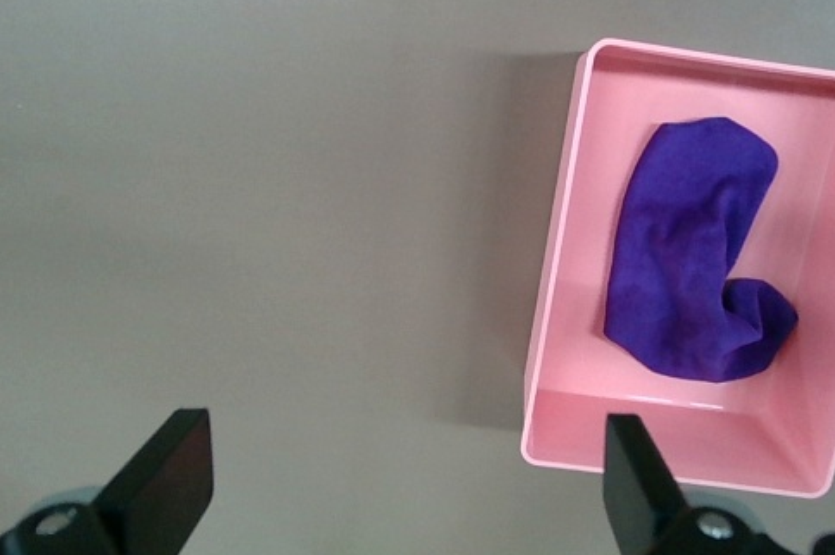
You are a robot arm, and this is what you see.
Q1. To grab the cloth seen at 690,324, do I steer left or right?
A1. Right.

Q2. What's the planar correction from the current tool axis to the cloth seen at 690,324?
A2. Right 0.208 meters and down 0.102 meters.

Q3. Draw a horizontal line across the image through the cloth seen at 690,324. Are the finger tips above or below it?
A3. Below.

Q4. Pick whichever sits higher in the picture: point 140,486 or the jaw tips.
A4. The jaw tips.

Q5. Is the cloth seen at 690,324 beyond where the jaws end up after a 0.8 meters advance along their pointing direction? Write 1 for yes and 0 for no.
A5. 0

